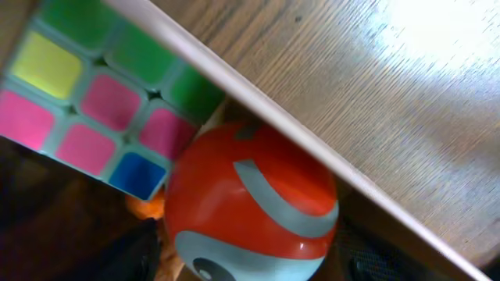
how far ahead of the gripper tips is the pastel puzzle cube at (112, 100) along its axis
0.6 centimetres
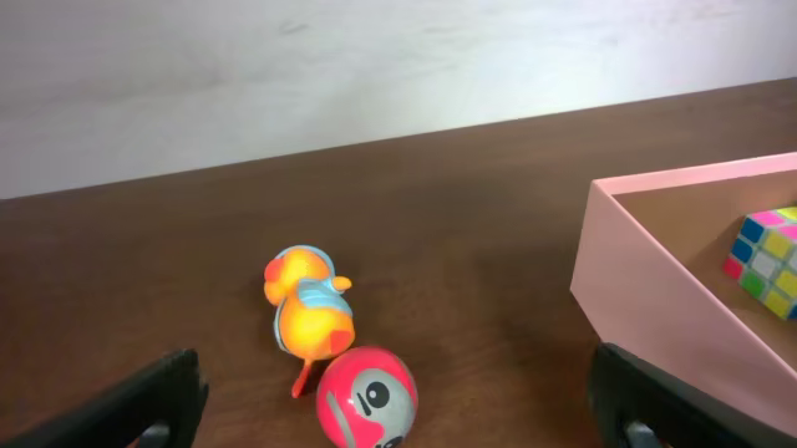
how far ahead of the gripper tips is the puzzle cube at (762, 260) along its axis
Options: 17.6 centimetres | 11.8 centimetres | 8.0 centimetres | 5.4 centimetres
17.6 centimetres
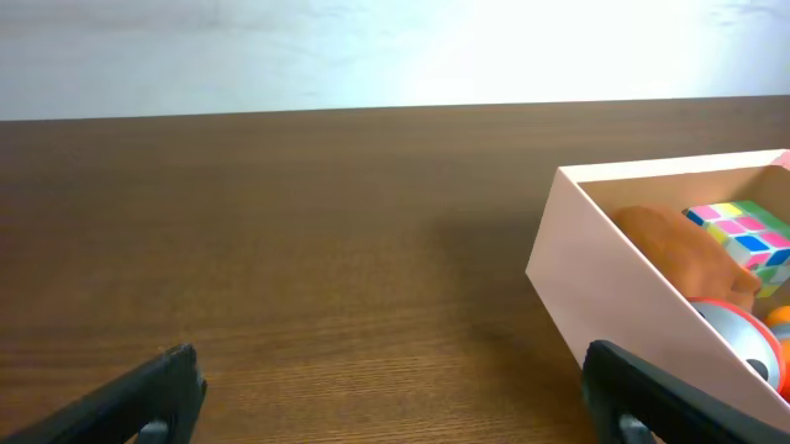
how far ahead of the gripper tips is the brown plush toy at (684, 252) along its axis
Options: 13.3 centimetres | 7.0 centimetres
13.3 centimetres
